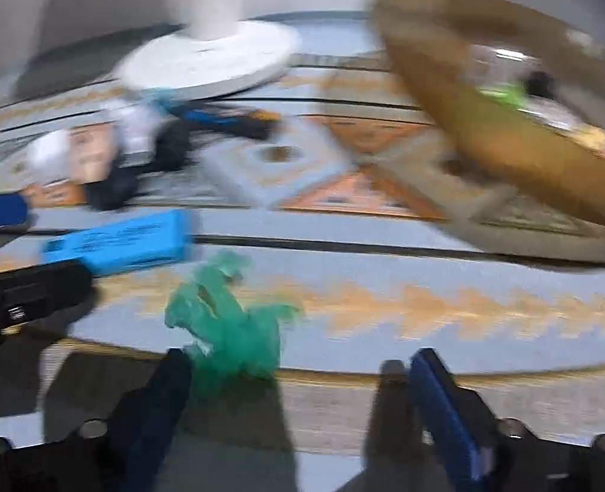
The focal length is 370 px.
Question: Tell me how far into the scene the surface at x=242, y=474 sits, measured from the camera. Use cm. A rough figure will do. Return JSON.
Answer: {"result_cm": 10}

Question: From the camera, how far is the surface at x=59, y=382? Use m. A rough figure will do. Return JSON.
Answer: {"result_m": 0.12}

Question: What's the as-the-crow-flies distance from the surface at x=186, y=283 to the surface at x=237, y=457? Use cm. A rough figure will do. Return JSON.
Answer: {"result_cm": 8}

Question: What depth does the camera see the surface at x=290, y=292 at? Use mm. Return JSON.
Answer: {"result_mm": 148}

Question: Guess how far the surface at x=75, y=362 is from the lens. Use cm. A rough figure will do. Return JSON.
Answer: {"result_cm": 13}

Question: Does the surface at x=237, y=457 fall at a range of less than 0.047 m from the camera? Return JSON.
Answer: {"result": false}

